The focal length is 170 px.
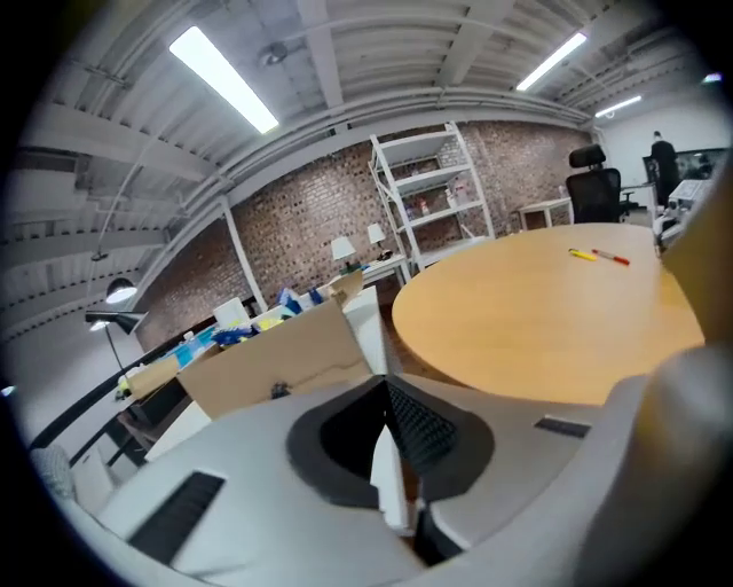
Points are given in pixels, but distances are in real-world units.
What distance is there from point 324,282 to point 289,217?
3.380 feet

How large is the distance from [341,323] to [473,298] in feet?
1.077

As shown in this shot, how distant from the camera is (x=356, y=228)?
221.8cm

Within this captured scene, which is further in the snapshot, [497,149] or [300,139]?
[497,149]

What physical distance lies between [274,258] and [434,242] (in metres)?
2.264

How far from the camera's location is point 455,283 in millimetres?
524

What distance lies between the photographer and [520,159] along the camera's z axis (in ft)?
6.878

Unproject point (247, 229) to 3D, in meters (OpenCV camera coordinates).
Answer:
(-1.914, -0.816, 2.039)

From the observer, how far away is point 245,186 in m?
1.872

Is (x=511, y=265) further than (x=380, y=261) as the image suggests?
No

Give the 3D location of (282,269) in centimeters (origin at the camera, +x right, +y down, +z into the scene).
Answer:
(-139.6, -23.6, 222.0)

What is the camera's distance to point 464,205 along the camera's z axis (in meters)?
1.634

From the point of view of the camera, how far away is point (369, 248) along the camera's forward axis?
7.519 feet

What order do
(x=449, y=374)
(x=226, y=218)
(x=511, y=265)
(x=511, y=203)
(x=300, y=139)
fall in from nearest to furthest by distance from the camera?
(x=449, y=374) → (x=511, y=265) → (x=300, y=139) → (x=226, y=218) → (x=511, y=203)

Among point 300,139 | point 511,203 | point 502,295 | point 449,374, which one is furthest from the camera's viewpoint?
point 511,203

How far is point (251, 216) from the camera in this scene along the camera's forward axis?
6.575ft

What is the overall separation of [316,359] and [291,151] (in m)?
2.911

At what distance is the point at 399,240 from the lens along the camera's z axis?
2.202 meters

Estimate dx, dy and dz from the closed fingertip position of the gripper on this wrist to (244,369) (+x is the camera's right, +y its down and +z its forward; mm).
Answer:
(-171, 46, 52)

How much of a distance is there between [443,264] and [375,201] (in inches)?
68.78

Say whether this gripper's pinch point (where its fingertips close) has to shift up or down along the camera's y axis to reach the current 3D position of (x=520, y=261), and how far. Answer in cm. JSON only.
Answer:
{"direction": "up", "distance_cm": 13.3}

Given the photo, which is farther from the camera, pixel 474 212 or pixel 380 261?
pixel 474 212

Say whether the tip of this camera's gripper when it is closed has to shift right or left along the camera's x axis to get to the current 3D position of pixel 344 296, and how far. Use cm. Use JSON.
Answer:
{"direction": "left", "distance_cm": 12.1}

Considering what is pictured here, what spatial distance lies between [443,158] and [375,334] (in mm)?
2723

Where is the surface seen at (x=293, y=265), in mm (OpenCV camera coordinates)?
(-1218, -297, 2227)

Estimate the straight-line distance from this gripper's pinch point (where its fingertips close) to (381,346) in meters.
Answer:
0.218

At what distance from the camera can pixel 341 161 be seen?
198.2 centimetres
